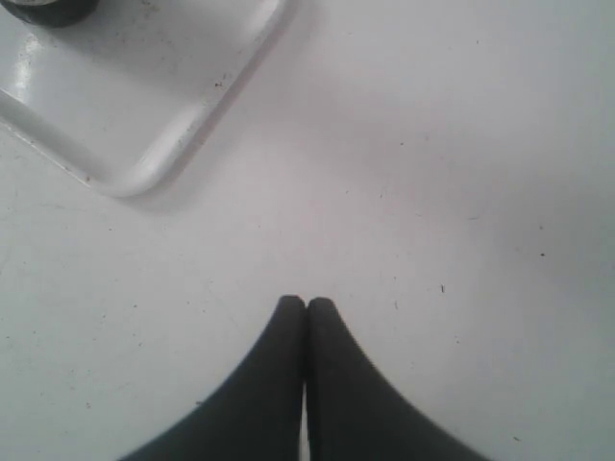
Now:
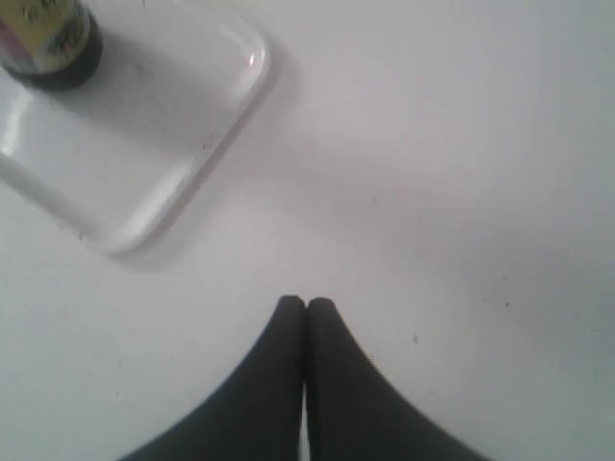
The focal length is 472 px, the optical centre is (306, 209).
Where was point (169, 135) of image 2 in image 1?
[179, 72]
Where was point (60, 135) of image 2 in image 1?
[63, 70]
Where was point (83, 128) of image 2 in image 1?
[87, 62]
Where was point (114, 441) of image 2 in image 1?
[127, 386]
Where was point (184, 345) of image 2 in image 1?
[196, 293]
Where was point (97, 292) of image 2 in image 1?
[106, 237]
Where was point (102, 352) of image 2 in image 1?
[113, 299]
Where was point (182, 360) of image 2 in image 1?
[194, 309]
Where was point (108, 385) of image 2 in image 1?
[119, 331]
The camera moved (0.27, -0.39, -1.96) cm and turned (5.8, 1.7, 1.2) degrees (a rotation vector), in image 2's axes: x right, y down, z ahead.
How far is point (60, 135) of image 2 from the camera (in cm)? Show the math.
In image 1: (63, 70)
Lens distortion: small
Corrected for the turn = (63, 70) rotated by (-5.8, -1.7, -1.2) degrees = (49, 124)
Disparity in x = 49 - 60 = -11 px
Pixels from centre = 49 - 306 = -257 px
Depth = (focal length · move right - pixels from centre · move ahead) / disparity = (472 · 0.27 - (-257) · (-1.96)) / (-11) = (127.44 - 503.72) / (-11) = -376.28 / (-11) = 34.2 cm
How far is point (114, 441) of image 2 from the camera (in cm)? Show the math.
In image 1: (127, 386)
Lens distortion: small
Corrected for the turn = (127, 386) rotated by (-5.8, -1.7, -1.2) degrees = (107, 450)
Disparity in y = 450 - 441 = 9 px, too small to triangulate
Estimated depth ≈ 30.5 cm
